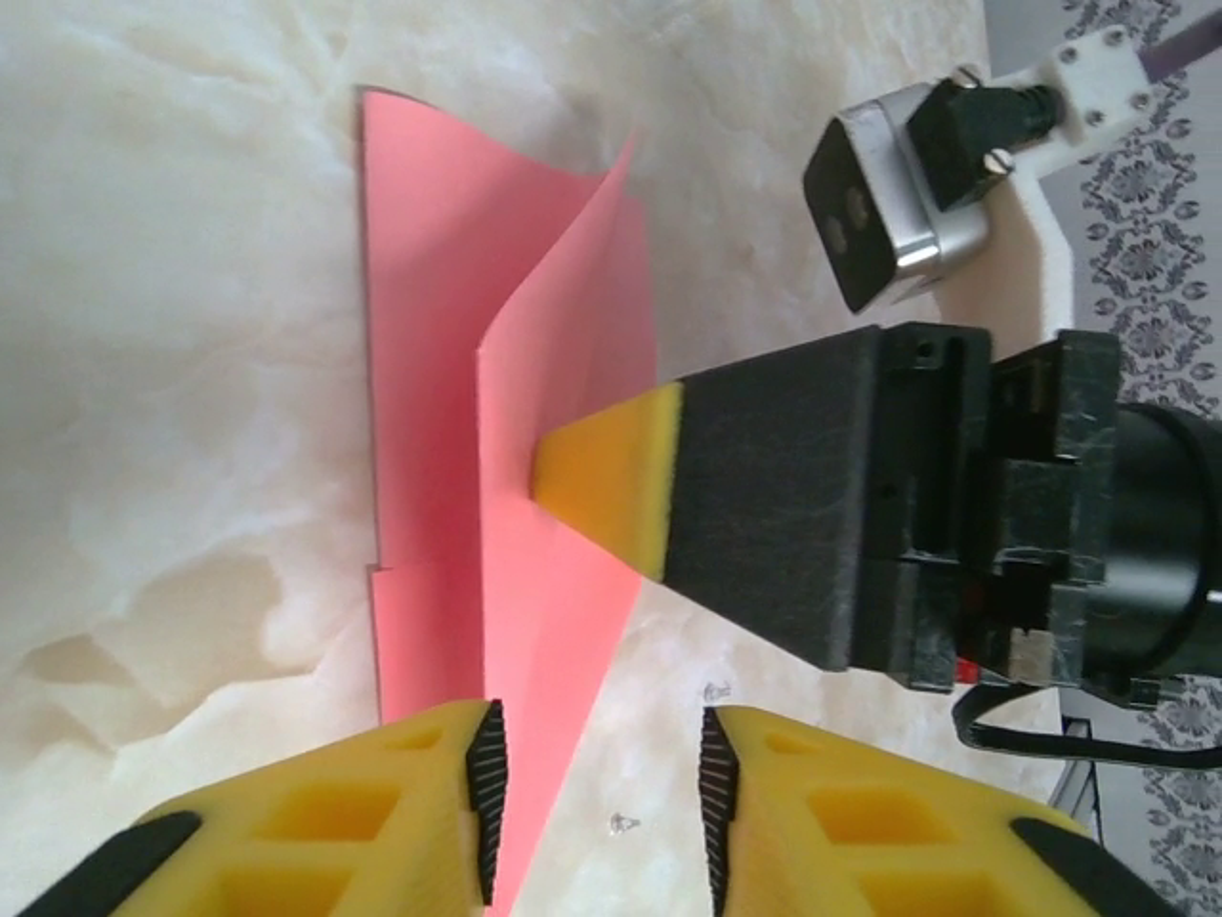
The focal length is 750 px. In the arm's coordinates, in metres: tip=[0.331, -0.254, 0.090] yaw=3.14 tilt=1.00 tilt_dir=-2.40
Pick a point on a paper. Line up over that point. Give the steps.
Paper: pixel (510, 314)
Going straight down, the gripper lands at: (305, 680)
Offset right in the image ≈ 0.040 m
Offset up in the image ≈ 0.081 m
Image right, in the arm's axes = (cos(yaw), sin(yaw)) = (cos(3.14), sin(3.14)) = (-1.000, 0.002)
Image up, in the arm's axes = (-sin(yaw), cos(yaw)) = (-0.002, -1.000)
Move = offset right * image right + offset up * image up = 0.040 * (-1.000, 0.002) + 0.081 * (-0.002, -1.000) = (-0.040, -0.081) m
Target = tip + move = (0.331, -0.254) + (-0.040, -0.081) = (0.291, -0.335) m
Distance to move = sqrt((-0.040)^2 + (-0.081)^2) = 0.090 m
Lined up before moving (within 0.02 m)? 0.090 >= 0.02, so no
